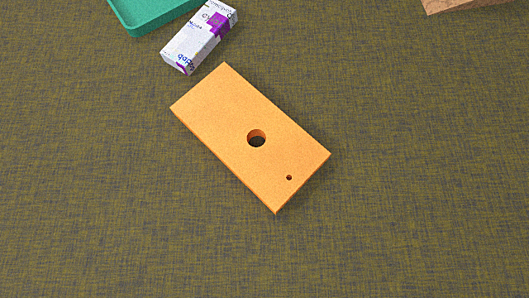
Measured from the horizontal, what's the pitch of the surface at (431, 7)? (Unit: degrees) 16
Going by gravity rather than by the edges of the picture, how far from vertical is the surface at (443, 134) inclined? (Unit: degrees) 90
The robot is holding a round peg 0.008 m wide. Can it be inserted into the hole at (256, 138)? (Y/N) Y
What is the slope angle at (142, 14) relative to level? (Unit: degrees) 0
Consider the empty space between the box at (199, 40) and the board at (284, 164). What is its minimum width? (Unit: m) 0.024
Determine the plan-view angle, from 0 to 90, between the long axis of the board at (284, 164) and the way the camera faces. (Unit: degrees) 41
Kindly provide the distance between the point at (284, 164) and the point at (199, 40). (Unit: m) 0.160
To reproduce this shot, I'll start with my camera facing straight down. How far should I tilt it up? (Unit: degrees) 19
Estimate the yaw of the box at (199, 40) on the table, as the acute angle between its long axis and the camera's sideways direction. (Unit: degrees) 56
